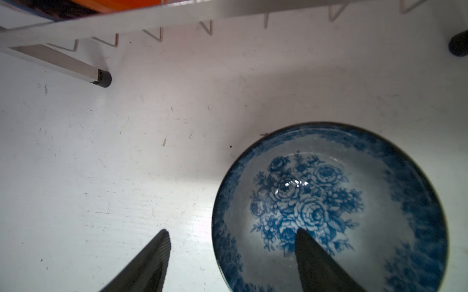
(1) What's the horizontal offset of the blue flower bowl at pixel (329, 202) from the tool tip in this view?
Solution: 0.076 m right to line up with the blue flower bowl at pixel (329, 202).
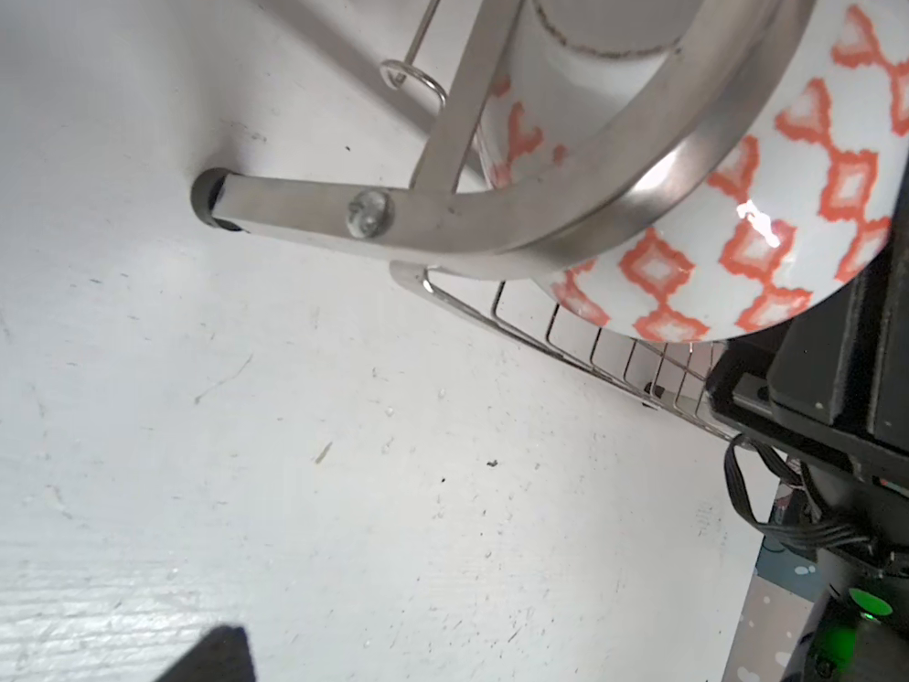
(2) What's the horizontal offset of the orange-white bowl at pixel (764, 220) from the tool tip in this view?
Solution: 0.044 m right to line up with the orange-white bowl at pixel (764, 220).
